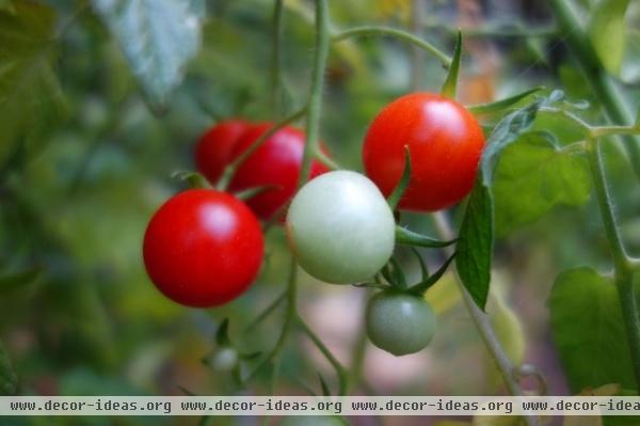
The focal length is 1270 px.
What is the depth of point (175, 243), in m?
0.316
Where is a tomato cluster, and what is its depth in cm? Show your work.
Location: (319, 211)
Edge pixels: (143, 250), (476, 170)
Apparent size = √((476 − 143)² + (250 − 170)²) = 342 px
Real size ≈ 8.1 cm
Distance from the camera = focal length × real size ÷ apparent size = 1270 × 8.1 ÷ 342 = 30.1 cm
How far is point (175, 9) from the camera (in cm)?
31.2
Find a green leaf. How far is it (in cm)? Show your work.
Location: (483, 205)
Edge pixels: (466, 288), (515, 111)
Apparent size = √((515 − 466)² + (288 − 111)²) = 184 px
Real size ≈ 4.1 cm
Distance from the camera = focal length × real size ÷ apparent size = 1270 × 4.1 ÷ 184 = 28.3 cm
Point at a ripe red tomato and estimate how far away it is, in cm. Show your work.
Location: (203, 248)
Edge pixels: (146, 268), (260, 229)
Apparent size = √((260 − 146)² + (268 − 229)²) = 120 px
Real size ≈ 3.0 cm
Distance from the camera = focal length × real size ÷ apparent size = 1270 × 3.0 ÷ 120 = 31.8 cm
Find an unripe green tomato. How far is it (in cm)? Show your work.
Location: (340, 227)
Edge pixels: (321, 175), (360, 280)
Apparent size = √((360 − 321)² + (280 − 175)²) = 112 px
Real size ≈ 2.4 cm
Distance from the camera = focal length × real size ÷ apparent size = 1270 × 2.4 ÷ 112 = 27.2 cm
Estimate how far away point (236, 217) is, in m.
0.322
